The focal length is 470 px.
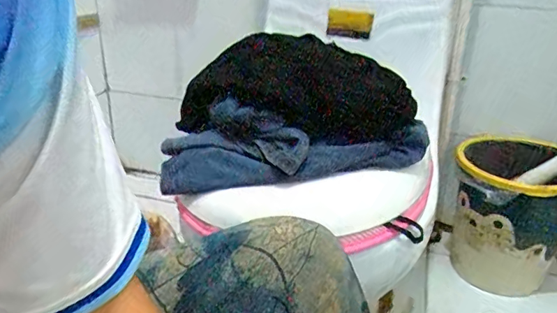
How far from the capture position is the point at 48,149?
0.24 m

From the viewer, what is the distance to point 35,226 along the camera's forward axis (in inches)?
9.69

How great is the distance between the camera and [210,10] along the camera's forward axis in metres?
1.17

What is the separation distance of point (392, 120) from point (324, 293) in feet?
0.83

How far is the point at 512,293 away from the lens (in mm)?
1000

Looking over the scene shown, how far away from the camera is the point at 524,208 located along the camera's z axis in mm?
891

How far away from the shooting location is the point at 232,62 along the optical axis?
567 millimetres

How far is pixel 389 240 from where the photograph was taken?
498 millimetres

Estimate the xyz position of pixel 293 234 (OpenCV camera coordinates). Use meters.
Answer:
(0.012, 0.064, 0.387)

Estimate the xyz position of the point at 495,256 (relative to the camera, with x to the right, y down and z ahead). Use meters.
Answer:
(0.453, 0.208, 0.984)

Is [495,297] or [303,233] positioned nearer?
[303,233]

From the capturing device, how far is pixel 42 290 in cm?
25.8

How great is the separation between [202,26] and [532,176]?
86.5 cm

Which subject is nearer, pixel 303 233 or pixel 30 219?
pixel 30 219

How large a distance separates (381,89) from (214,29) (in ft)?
2.34

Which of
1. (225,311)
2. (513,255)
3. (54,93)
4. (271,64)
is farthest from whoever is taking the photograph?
(513,255)

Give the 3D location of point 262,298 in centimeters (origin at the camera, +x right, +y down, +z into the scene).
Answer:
(-1.3, 10.9, 36.2)

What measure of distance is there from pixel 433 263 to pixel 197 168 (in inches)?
31.05

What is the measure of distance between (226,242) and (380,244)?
0.612ft

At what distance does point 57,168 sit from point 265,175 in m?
0.28

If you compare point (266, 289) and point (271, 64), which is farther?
point (271, 64)

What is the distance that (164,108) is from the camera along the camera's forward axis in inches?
50.22

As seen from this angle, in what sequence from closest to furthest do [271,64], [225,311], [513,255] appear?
[225,311] < [271,64] < [513,255]
